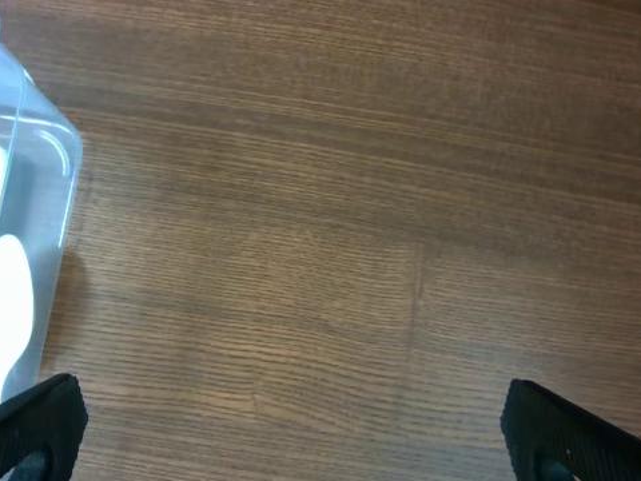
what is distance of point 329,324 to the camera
approximately 226mm
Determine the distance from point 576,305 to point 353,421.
approximately 136mm
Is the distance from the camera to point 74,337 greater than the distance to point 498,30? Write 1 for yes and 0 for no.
0
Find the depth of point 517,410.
approximately 92mm
